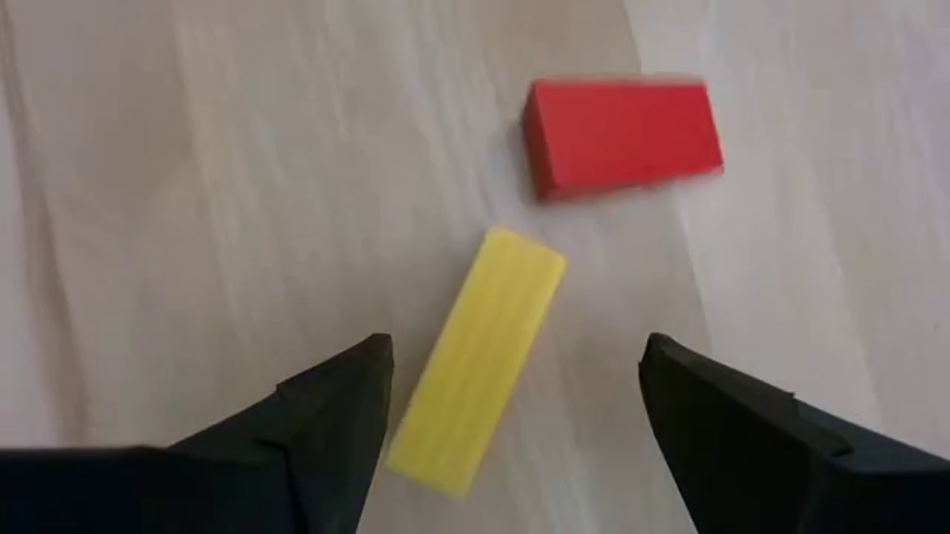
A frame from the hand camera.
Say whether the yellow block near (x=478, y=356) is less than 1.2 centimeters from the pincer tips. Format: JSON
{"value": false}
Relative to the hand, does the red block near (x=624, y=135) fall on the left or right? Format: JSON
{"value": "right"}
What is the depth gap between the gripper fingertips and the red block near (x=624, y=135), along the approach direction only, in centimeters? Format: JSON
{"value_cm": 4.3}
